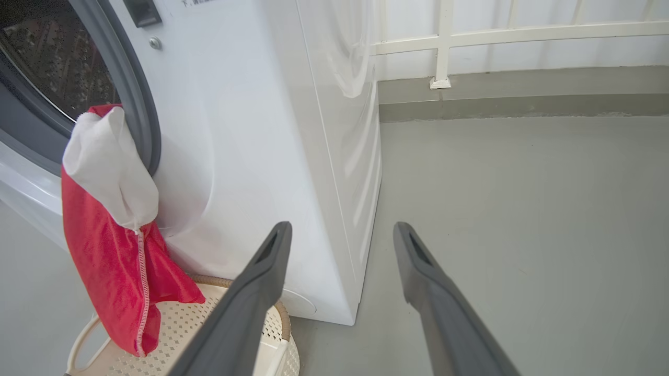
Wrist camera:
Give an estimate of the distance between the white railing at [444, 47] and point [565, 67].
about 46.5 centimeters

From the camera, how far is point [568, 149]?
about 65.7 centimeters

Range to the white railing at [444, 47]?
about 85.1 centimeters

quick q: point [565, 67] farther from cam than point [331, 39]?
yes

